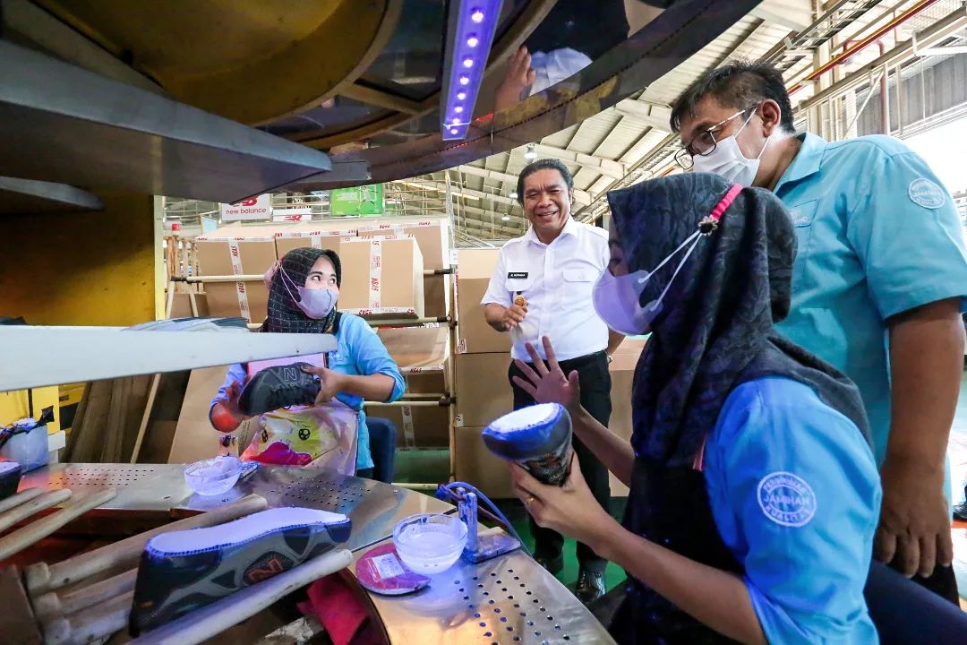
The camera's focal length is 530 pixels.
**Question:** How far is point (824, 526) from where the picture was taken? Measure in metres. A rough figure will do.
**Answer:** 0.67 metres.

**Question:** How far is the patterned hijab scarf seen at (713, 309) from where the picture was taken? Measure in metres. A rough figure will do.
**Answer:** 0.78 metres.

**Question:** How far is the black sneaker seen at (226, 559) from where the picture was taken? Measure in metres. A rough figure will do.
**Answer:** 0.72 metres.

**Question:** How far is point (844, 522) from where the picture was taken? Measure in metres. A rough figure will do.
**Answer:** 0.67 metres.

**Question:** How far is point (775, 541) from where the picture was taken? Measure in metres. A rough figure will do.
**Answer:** 0.68 metres.

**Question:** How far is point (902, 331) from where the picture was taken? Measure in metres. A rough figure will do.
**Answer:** 0.97 metres.

